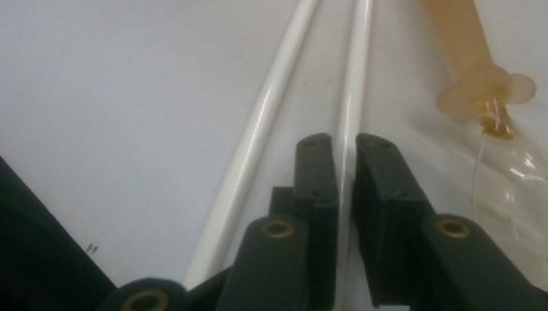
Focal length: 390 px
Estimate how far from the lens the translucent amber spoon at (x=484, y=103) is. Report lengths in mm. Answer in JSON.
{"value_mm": 102}
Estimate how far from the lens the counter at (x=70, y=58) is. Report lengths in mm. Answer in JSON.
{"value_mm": 143}
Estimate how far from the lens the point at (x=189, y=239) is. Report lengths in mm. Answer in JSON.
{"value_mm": 114}
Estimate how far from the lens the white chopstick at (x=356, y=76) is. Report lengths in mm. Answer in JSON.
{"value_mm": 126}
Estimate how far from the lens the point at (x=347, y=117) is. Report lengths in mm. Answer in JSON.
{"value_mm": 121}
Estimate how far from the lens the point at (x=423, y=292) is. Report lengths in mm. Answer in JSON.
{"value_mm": 65}
